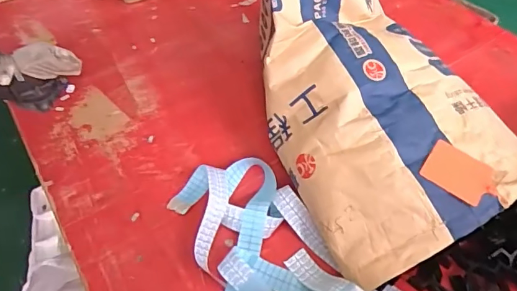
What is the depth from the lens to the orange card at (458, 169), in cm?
73.0
